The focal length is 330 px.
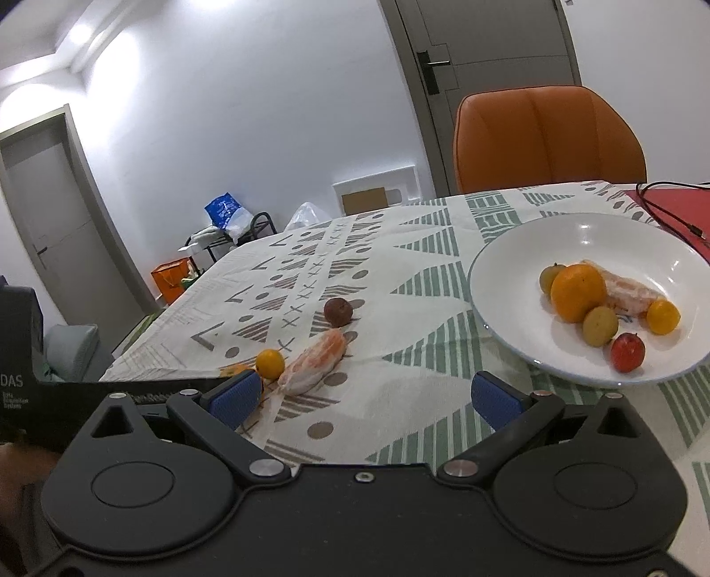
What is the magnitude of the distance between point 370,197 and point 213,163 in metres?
1.048

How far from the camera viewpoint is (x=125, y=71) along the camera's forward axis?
1.503 m

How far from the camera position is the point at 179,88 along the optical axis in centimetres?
156.6

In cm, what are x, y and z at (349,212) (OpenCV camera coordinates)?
(-8.5, -44.3, 178.1)

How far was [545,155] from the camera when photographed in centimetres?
63.7

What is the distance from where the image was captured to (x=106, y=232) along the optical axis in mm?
2065

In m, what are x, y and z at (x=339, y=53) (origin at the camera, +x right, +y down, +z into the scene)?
(-0.125, -1.205, 1.352)

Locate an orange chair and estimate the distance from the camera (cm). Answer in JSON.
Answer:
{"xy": [546, 138], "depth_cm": 62.2}

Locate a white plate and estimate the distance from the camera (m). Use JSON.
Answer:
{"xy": [621, 240], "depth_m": 0.229}

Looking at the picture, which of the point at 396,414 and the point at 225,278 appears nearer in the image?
the point at 396,414

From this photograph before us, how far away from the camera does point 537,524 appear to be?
0.123ft

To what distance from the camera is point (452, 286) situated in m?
0.288

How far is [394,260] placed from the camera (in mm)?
357

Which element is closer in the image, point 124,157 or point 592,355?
point 592,355

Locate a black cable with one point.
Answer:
(674, 215)

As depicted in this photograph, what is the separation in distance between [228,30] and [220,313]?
188.1 centimetres

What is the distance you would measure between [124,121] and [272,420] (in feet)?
8.780

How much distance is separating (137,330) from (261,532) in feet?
9.571

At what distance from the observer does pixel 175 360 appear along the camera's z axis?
32.8cm

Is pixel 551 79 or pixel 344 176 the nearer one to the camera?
pixel 551 79
